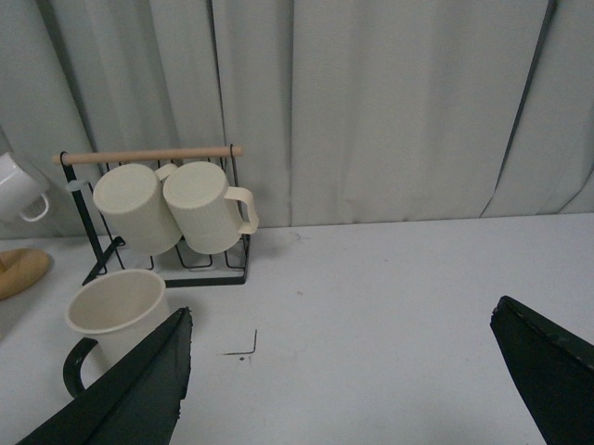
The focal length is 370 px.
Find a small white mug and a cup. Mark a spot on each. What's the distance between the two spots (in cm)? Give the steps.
Small white mug: at (200, 198), depth: about 41.7 cm
Cup: at (128, 192), depth: about 42.0 cm
Difference in the image plane: about 8.4 cm
Depth difference = 42.0 - 41.7 = 0.3 cm
Distance = sqrt(difference in the image plane^2 + depth difference^2) = sqrt(8.4^2 + 0.3^2) = 8.4 cm
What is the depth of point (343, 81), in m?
0.495
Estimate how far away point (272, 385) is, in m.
0.380
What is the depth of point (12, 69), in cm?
46.4
